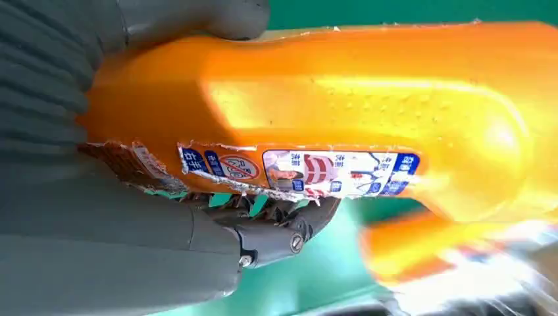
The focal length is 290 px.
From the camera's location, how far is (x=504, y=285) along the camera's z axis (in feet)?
2.017

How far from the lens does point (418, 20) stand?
173 mm

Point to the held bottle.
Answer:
(343,112)

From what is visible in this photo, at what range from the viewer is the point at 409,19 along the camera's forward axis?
6.78 inches

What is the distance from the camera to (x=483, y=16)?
0.177 meters
